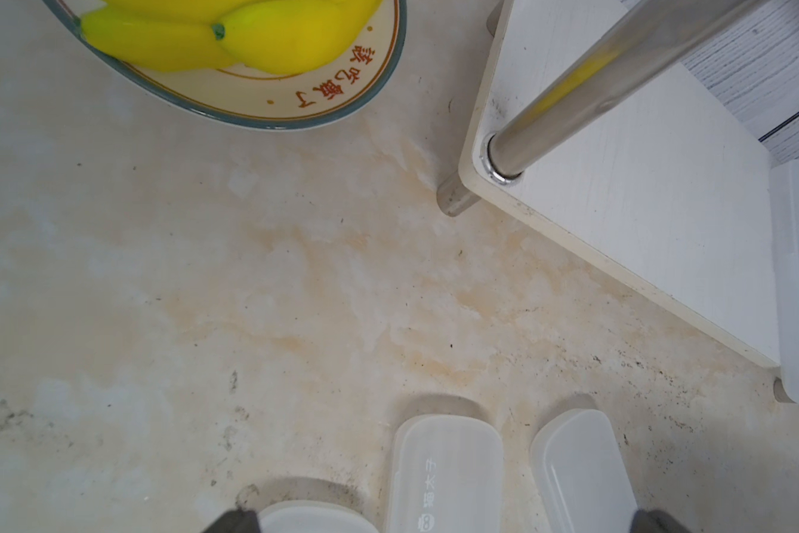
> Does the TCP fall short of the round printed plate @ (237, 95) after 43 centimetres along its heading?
No.
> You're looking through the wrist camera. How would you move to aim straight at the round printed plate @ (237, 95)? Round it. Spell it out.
Eleven centimetres to the left and eight centimetres up.
